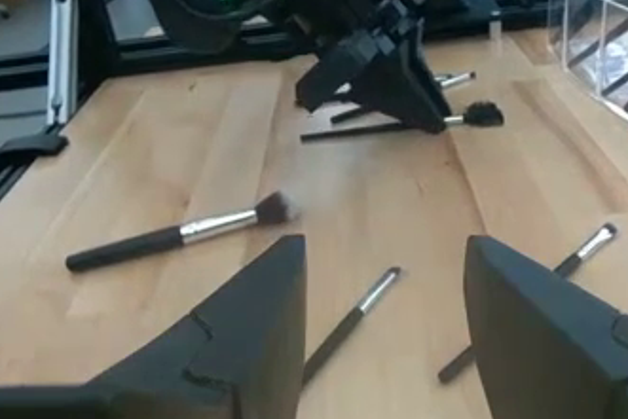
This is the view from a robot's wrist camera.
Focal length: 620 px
1. Is the gripper pointing at the brush at [272, 211] tightly enough, meaning within 5 cm? Answer yes or no.
No.
2. Align with the black handle at [162, 239]: left or right? Answer in a sentence.
To center on the black handle at [162, 239], the arm must translate left.
3. Going 19 cm along the direction the fingers point: short of the brush at [272, 211] still? Answer yes or no.
Yes.
4. How much more must the gripper move forward for its fingers to be level with the silver ferrule at [386, 279]? Answer in a sentence.
In the gripper's forward direction, the gap from the tips to the silver ferrule at [386, 279] measures 18.0 cm.
